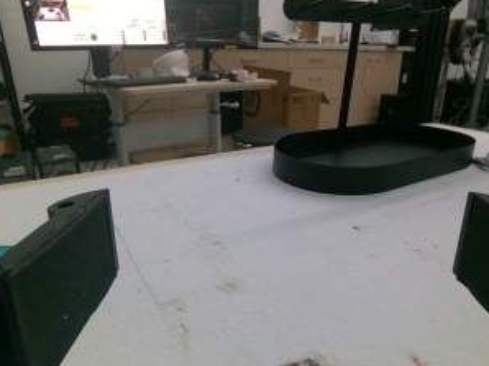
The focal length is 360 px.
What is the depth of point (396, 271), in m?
0.252
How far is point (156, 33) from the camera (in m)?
1.546
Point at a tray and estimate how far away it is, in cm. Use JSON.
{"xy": [315, 153], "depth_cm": 52.2}
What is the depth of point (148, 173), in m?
0.463
